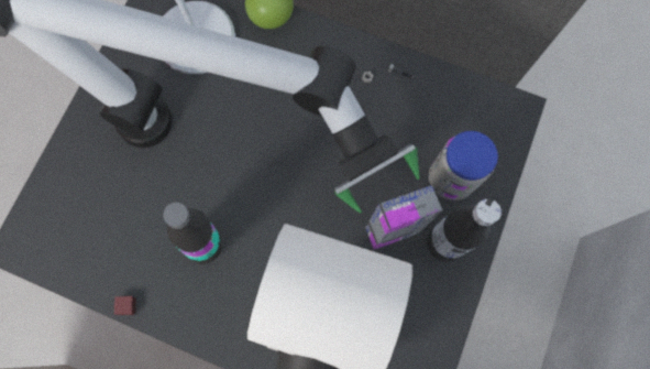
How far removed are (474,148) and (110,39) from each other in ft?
1.72

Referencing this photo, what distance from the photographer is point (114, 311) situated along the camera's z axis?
0.91 metres

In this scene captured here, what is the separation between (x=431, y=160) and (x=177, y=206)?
458 millimetres

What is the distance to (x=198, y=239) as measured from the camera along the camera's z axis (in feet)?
2.67

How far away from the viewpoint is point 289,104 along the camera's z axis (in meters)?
1.04

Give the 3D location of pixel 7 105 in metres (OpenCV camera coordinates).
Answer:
(-0.913, -0.228, 1.690)

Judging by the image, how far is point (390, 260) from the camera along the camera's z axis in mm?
500

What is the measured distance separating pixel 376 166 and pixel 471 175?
0.445 feet

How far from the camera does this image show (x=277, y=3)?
1.01m

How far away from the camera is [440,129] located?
1035 mm

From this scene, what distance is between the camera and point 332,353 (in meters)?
0.47

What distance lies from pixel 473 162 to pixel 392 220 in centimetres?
16.5

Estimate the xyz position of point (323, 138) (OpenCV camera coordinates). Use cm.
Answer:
(-0.2, -7.8, 102.2)

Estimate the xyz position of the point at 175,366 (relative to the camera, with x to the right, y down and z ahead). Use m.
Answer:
(-0.381, 0.462, 1.524)

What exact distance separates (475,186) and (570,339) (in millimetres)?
737

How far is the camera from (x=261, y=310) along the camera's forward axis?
468 mm

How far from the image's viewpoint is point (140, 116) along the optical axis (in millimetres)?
905
